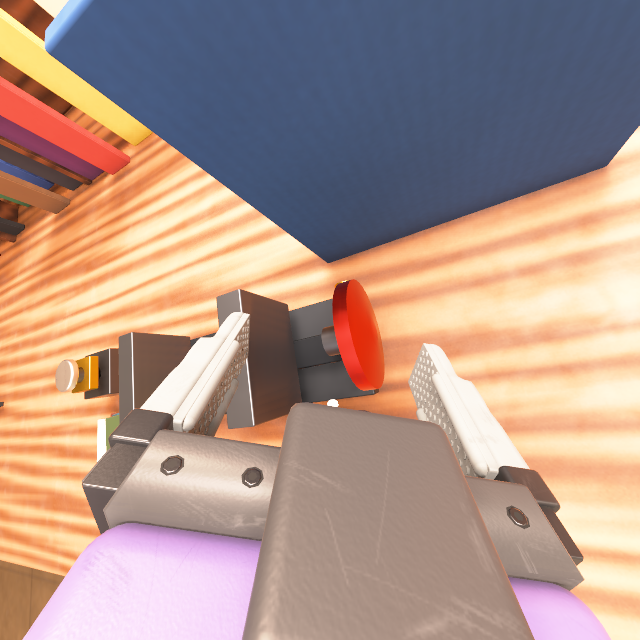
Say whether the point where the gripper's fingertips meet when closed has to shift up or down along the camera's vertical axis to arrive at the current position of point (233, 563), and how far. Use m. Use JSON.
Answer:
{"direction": "down", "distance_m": 0.025}

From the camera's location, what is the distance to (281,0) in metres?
0.110

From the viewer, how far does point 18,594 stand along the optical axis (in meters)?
2.064

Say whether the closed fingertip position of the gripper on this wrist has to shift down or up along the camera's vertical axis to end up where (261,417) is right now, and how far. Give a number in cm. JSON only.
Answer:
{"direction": "down", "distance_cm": 7.3}

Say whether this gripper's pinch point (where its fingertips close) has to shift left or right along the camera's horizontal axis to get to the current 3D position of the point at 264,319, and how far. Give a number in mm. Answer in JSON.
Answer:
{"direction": "left", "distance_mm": 67}

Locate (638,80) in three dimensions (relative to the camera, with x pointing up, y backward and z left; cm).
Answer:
(15.0, -17.3, -19.9)

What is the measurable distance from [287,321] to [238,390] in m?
0.110

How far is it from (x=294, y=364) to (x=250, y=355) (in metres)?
0.079

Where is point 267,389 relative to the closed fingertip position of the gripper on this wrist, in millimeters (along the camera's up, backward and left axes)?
(-52, -115, 59)

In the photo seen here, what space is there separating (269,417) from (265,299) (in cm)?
12.4

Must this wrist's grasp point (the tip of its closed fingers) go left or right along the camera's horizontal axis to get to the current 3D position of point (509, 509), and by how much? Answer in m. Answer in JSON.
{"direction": "right", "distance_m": 0.037}

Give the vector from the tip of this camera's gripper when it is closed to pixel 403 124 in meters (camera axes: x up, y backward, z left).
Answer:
(0.141, -0.019, -0.046)

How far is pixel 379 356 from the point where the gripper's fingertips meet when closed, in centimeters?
10.7

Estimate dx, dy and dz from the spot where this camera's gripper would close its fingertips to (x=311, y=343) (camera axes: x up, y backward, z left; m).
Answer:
(-0.012, -0.174, 0.017)

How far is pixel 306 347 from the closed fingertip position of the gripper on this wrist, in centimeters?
17.9

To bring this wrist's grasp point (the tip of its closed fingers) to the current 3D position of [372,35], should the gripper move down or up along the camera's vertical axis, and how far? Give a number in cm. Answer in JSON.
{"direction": "up", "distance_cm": 14.7}

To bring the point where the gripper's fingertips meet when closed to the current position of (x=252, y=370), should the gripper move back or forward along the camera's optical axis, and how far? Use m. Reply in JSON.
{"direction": "forward", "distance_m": 0.102}

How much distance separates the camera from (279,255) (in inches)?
16.13

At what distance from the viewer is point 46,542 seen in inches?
22.84

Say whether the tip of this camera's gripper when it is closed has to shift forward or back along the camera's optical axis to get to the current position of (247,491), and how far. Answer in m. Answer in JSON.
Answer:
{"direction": "back", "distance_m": 0.098}
